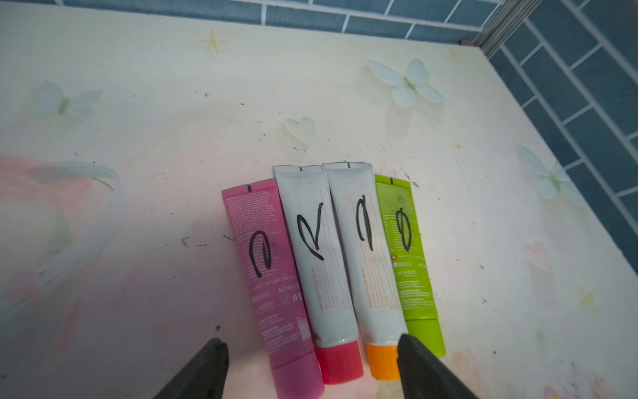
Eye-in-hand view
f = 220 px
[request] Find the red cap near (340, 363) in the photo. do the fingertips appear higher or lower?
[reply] Higher
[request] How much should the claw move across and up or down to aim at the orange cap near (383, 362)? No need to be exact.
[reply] Right: 0.05 m, down: 0.06 m
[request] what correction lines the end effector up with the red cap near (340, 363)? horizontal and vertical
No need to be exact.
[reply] Right: 0.02 m, down: 0.05 m
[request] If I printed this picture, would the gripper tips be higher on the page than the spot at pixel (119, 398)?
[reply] Yes
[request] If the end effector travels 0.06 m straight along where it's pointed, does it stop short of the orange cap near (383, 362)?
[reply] No
